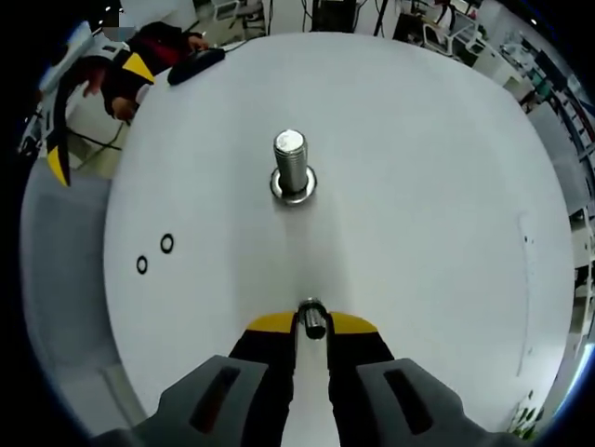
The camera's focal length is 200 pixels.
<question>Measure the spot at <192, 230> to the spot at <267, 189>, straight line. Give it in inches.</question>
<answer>3.0</answer>
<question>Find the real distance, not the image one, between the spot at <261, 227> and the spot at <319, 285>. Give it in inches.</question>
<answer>2.5</answer>
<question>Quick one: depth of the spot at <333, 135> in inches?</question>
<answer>7.0</answer>
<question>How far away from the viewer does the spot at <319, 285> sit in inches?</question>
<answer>5.7</answer>
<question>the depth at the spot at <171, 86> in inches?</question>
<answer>8.4</answer>
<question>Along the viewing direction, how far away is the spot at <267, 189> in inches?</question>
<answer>6.5</answer>
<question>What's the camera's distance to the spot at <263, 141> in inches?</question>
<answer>7.0</answer>
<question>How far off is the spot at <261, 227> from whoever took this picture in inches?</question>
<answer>6.2</answer>
